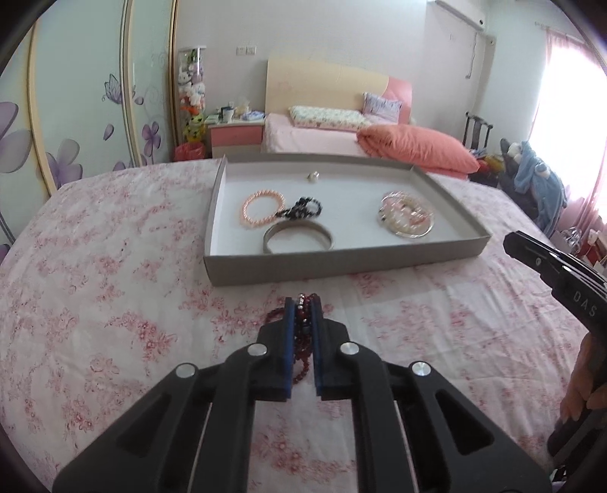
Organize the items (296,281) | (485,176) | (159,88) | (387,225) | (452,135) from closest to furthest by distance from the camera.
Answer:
(296,281) < (387,225) < (159,88) < (485,176) < (452,135)

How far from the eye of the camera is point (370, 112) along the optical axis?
1.885 meters

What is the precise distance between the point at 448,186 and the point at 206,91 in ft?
7.093

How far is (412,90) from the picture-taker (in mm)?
1909

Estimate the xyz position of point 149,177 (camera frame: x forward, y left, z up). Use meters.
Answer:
(0.318, 0.258, 0.117)

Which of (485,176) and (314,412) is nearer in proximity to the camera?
(314,412)

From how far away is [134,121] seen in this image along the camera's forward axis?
40.34 inches

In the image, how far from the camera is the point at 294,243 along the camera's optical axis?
0.752ft

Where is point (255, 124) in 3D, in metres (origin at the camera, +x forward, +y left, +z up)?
(1.677, 0.378, 0.995)

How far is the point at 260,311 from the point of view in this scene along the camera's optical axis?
0.170 m

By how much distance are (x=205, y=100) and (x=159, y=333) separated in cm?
226.7

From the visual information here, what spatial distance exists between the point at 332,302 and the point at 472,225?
0.778 ft

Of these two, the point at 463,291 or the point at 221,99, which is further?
the point at 221,99

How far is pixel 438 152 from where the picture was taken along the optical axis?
3.575 feet

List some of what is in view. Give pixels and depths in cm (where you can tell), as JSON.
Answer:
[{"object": "pink bead bracelet", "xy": [263, 209]}, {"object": "dark red bead strand", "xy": [304, 334]}, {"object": "floral bedspread", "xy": [114, 303], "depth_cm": 15.0}, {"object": "headboard", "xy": [326, 85], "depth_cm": 177.3}]

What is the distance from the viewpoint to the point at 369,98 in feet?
5.958

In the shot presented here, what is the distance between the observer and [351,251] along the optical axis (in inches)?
7.17

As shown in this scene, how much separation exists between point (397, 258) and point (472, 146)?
2.793 metres
